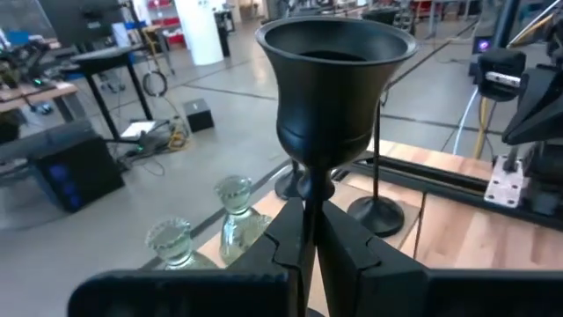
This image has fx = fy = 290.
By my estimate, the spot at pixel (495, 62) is one foot from the camera.
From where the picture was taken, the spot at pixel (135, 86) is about ten feet away.
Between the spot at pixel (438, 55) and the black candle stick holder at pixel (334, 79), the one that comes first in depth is the black candle stick holder at pixel (334, 79).
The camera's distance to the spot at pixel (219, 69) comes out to eighteen feet.
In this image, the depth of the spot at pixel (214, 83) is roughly sixteen feet.
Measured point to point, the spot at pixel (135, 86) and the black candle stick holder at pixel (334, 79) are twelve feet apart.
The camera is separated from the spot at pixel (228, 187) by one foot.
